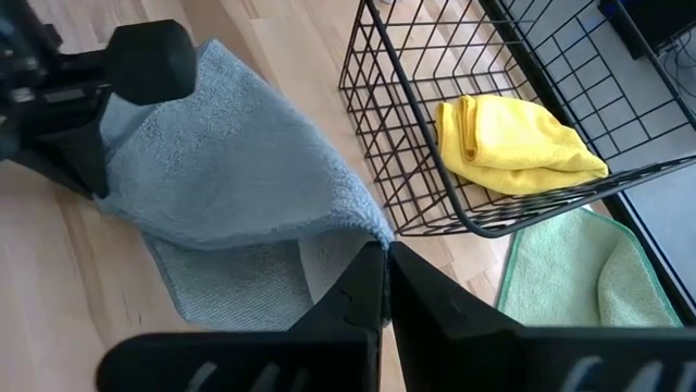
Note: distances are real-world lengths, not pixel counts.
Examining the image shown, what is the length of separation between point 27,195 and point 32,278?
58mm

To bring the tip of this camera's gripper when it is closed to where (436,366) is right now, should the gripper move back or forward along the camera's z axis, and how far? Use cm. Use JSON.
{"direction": "back", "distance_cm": 4.8}

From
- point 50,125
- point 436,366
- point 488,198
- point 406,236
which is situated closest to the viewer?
point 436,366

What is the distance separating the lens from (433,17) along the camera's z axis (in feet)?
1.47

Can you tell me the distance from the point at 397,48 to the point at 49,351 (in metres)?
0.40

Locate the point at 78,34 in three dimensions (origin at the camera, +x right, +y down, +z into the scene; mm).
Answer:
(-229, -136, 291)

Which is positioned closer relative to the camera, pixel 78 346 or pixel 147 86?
pixel 147 86

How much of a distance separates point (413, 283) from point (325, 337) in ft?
0.14

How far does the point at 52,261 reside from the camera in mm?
233

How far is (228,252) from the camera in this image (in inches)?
10.30

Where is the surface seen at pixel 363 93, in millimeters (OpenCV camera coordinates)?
(11, -108, 368)

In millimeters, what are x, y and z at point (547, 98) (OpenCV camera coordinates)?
(245, -124, 441)

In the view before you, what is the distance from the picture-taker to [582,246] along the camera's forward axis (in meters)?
0.38

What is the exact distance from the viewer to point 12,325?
216 mm

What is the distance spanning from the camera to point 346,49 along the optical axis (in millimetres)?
382

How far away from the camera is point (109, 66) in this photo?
0.16 metres

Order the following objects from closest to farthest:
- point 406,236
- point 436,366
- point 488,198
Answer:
point 436,366, point 406,236, point 488,198

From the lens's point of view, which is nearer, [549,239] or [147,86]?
[147,86]

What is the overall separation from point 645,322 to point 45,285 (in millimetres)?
499

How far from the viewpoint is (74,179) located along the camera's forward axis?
216 millimetres

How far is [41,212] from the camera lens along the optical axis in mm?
240

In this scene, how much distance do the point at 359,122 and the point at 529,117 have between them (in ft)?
0.60

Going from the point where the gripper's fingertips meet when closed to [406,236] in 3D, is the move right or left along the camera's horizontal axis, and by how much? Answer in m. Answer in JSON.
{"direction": "right", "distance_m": 0.038}

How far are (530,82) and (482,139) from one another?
18.4 cm

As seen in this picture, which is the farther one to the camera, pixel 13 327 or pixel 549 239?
pixel 549 239

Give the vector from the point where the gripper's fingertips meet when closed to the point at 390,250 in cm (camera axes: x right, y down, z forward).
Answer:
(0.0, -0.4, -1.2)

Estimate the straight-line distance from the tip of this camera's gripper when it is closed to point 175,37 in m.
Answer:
0.15
